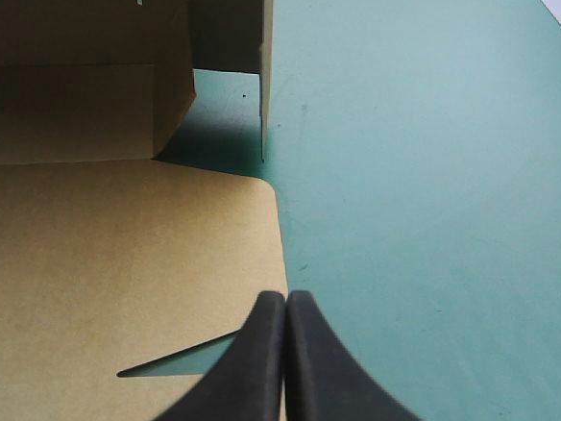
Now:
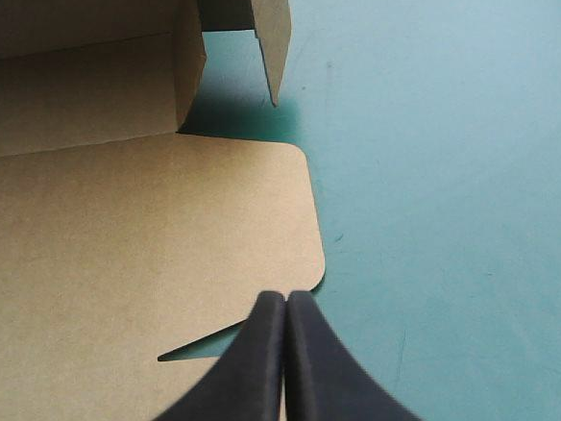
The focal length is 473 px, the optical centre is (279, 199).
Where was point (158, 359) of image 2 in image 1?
[118, 374]
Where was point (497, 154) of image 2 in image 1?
[449, 202]
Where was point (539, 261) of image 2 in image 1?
[483, 302]
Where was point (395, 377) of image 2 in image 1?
hidden
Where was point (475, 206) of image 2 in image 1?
[429, 247]
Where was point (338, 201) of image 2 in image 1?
[304, 234]
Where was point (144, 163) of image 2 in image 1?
[118, 185]
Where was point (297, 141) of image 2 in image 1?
[268, 175]
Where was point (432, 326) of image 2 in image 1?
[385, 355]
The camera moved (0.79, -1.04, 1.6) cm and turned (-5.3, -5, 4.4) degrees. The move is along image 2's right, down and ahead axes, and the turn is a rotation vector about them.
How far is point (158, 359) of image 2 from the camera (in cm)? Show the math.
Match in image 1: (118, 374)
Lens distortion: small
Without the rotation = (118, 374) rotated by (5.3, 5, -4.4) degrees = (178, 332)
Parallax in y = 332 - 359 = -27 px
Pixels from centre = 332 - 199 = 133 px
Depth = (focal length * move down - pixels from centre * move ahead) / parallax = (473 * (-1.04) - 133 * 1.6) / (-27) = (-491.92 - 212.8) / (-27) = -704.72 / (-27) = 26.1 cm
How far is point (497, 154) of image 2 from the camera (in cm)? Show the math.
Match in image 1: (449, 202)
Lens distortion: small
Without the rotation = (449, 202) rotated by (5.3, 5, -4.4) degrees = (496, 142)
Parallax in y = 142 - 154 = -12 px
Pixels from centre = 142 - 199 = -57 px
Depth = (focal length * move down - pixels from centre * move ahead) / parallax = (473 * (-1.04) - (-57) * 1.6) / (-12) = (-491.92 - (-91.2)) / (-12) = -400.72 / (-12) = 33.4 cm
